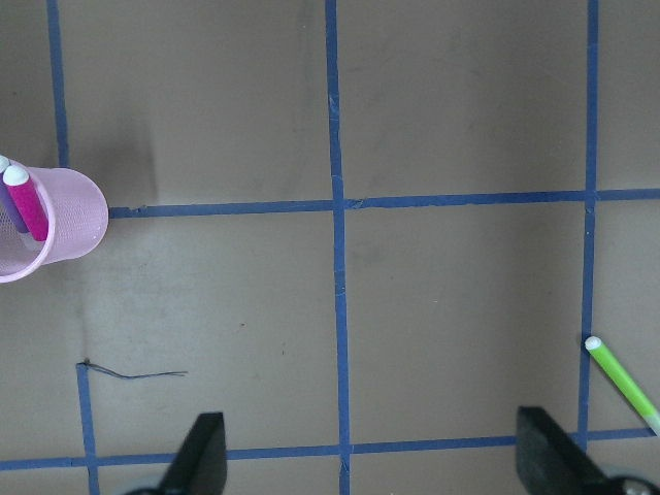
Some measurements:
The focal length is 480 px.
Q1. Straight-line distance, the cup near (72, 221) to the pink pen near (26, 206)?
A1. Just about 1.3 inches.

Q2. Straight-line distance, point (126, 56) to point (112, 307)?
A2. Just about 9.0 inches.

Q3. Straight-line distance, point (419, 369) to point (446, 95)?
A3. Just about 10.2 inches.

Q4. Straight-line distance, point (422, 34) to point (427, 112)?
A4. Just about 2.7 inches.

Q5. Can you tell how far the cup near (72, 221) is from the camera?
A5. Around 14.5 inches.

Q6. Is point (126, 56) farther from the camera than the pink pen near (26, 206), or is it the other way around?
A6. That would be point (126, 56).

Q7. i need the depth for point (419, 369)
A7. 18.3 inches or so.

